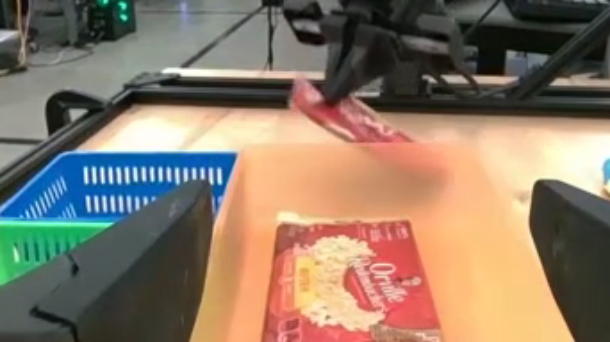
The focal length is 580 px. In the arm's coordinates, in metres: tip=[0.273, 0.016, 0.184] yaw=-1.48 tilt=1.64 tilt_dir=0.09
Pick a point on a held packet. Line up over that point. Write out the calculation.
Held packet: pixel (348, 111)
Where the gripper would land: below the image
Error right in the image: about 0.014 m
Error up in the image: about 0.411 m
Image right, in the arm's axes = (cos(yaw), sin(yaw)) = (cos(-1.48), sin(-1.48)) = (0.091, -0.996)
Image up, in the arm's axes = (-sin(yaw), cos(yaw)) = (0.996, 0.091)
Move = error right * image right + error up * image up = 0.014 * (0.091, -0.996) + 0.411 * (0.996, 0.091) = (0.411, 0.023) m
Target = tip + move = (0.273, 0.016) + (0.411, 0.023) = (0.684, 0.039) m
Length of the move = sqrt(0.411^2 + 0.023^2) = 0.412 m
Lined up before moving (within 0.02 m)? 0.412 >= 0.02, so no
